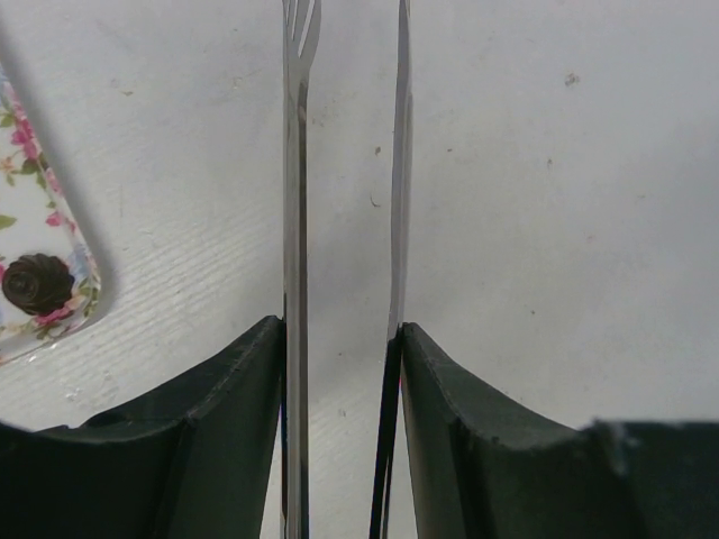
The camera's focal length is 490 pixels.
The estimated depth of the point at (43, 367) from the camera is 0.236 m.
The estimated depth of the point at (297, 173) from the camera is 0.259 m.
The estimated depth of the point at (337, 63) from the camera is 0.267 m.
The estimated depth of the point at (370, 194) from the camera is 0.270 m.
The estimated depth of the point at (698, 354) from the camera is 0.313 m.
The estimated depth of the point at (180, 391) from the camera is 0.087 m.
